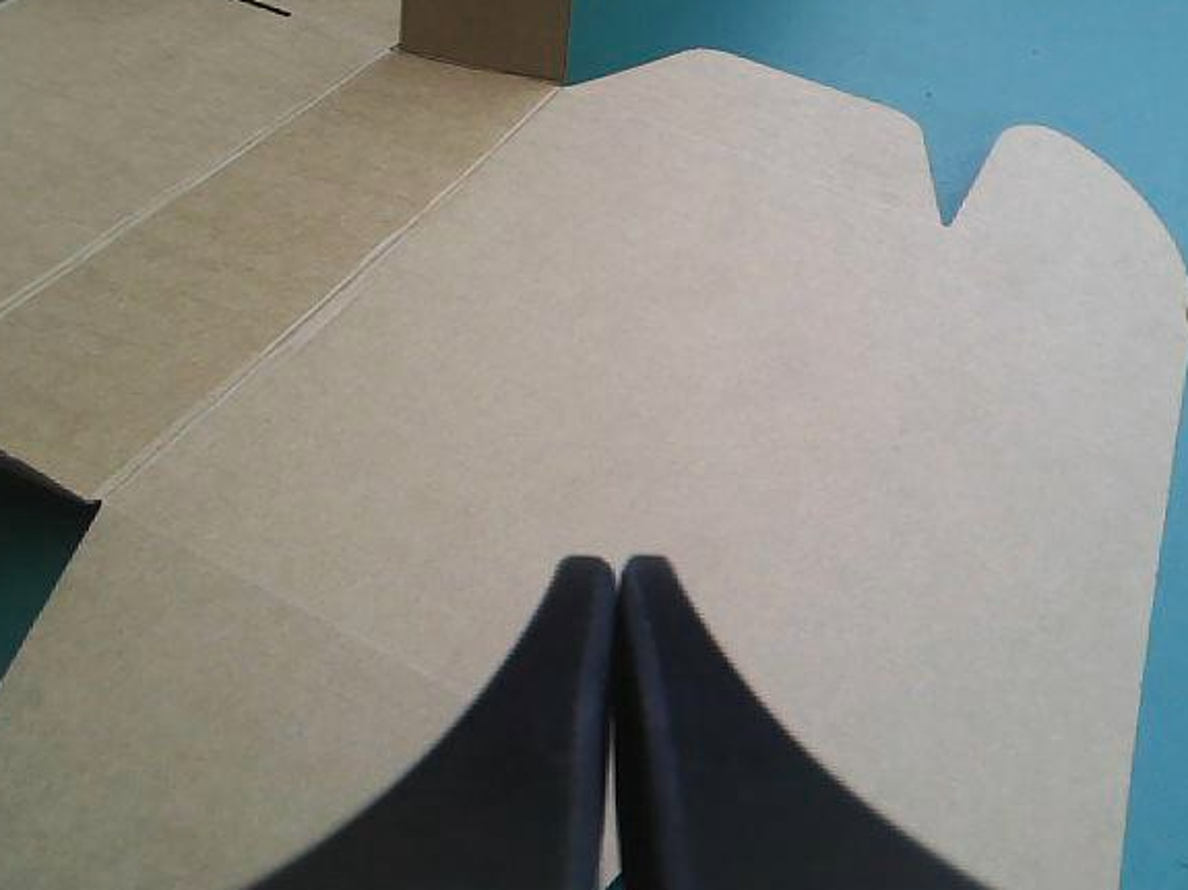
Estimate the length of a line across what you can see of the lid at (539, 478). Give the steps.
Real size ≈ 33.5 cm
Opposite edges: (133, 478), (1166, 478)
Size in pixels = 1166 - 133 = 1033 px
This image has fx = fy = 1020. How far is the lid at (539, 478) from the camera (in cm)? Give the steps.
Distance from the camera = focal length · real size / size in pixels = 1020 · 33.5 / 1033 = 33.1 cm
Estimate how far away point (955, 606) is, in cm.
30.5
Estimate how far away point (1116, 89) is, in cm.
54.0
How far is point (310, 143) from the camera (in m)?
0.436
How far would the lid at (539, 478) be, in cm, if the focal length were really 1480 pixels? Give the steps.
Distance from the camera = focal length · real size / size in pixels = 1480 · 33.5 / 1033 = 48.0 cm
